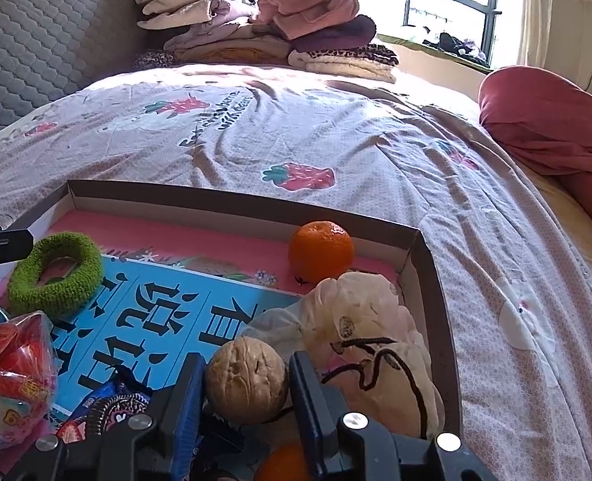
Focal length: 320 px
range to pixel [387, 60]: 981 mm
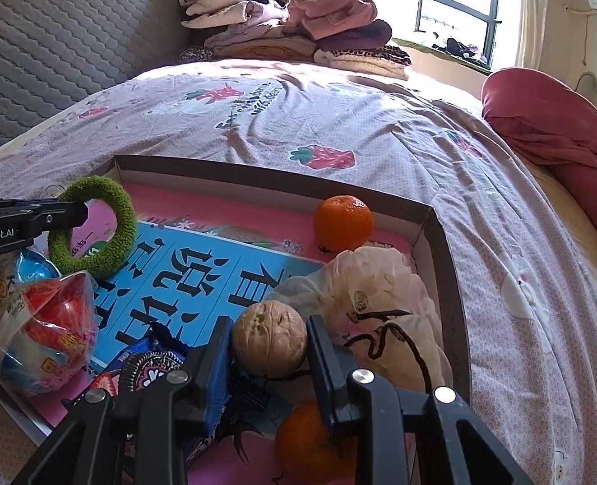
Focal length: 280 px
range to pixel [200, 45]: 971 mm
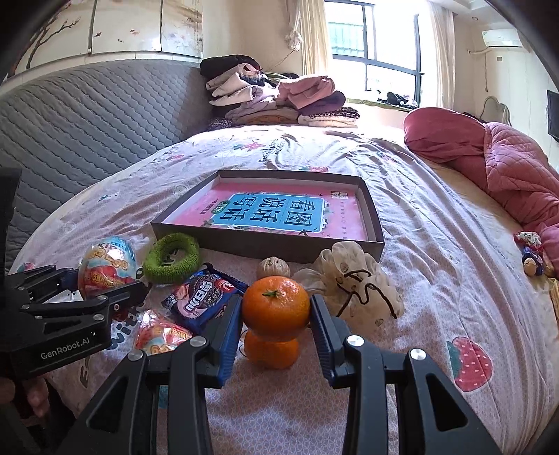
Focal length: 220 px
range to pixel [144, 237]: 298 mm
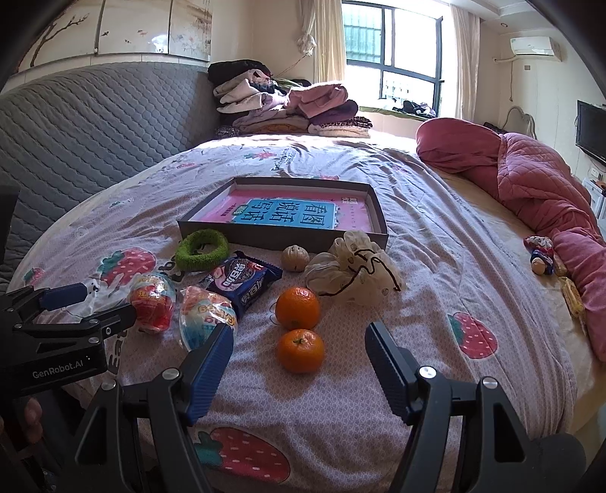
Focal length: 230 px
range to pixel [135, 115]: 652 mm
